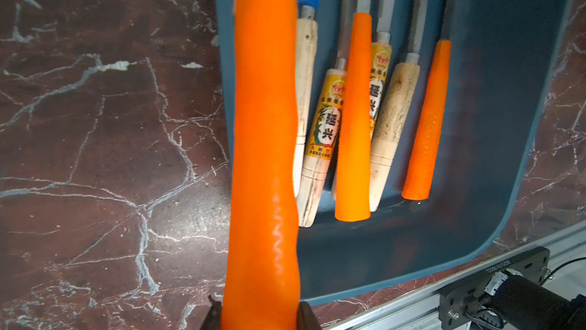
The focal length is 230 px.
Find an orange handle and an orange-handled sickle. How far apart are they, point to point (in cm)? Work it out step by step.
Orange handle: at (427, 137), depth ≈ 23.2 cm
Orange-handled sickle: at (354, 168), depth ≈ 17.9 cm
Gap in the image plane ≈ 10.0 cm
Depth gap = 23.2 - 17.9 = 5.3 cm
Total distance = √(gap in the image plane² + depth gap²) = √(10.0² + 5.3²) = 11.3 cm
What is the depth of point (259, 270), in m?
0.071
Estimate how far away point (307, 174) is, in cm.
20.3
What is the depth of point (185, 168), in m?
0.197
